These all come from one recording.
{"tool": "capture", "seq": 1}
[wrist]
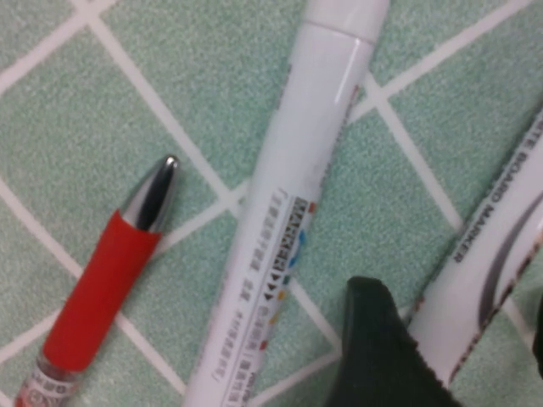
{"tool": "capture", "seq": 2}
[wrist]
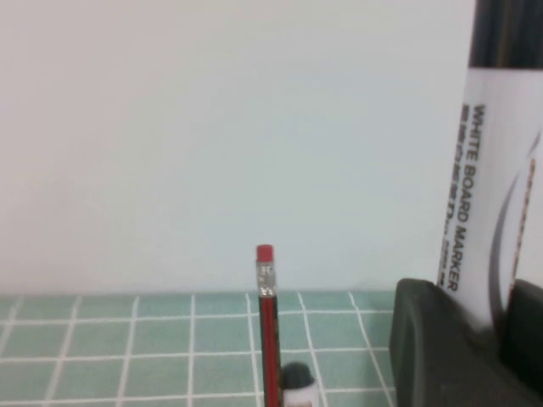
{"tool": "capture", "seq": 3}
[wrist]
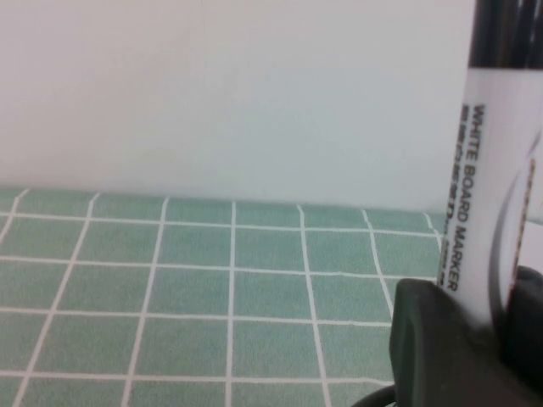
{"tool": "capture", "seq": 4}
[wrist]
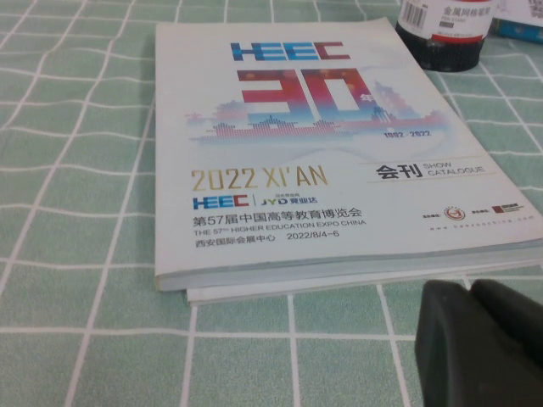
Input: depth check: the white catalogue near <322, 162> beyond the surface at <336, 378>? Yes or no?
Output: yes
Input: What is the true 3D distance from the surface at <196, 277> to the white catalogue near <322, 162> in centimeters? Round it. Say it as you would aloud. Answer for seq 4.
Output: twelve centimetres
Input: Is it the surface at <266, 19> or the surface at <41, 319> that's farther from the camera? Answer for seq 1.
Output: the surface at <41, 319>
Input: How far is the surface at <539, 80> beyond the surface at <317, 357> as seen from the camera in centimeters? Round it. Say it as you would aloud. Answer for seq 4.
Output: twenty-three centimetres
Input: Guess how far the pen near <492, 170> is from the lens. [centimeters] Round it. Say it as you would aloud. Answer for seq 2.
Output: nine centimetres
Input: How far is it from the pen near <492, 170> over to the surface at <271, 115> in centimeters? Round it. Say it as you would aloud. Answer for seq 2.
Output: thirty-three centimetres
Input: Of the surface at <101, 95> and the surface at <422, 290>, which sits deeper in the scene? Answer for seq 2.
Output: the surface at <101, 95>
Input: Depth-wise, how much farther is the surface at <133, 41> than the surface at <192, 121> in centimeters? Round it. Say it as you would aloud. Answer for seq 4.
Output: thirteen centimetres
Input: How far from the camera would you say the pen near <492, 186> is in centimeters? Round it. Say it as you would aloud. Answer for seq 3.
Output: ten centimetres
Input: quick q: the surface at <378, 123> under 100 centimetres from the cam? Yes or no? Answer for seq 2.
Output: yes
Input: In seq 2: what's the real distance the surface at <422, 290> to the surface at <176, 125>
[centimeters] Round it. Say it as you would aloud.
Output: thirty-three centimetres
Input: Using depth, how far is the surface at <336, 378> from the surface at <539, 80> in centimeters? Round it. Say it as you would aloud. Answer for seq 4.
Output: thirty-seven centimetres
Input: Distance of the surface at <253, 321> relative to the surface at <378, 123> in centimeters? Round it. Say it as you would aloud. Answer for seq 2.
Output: twenty centimetres
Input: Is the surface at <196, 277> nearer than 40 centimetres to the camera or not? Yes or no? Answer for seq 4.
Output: yes
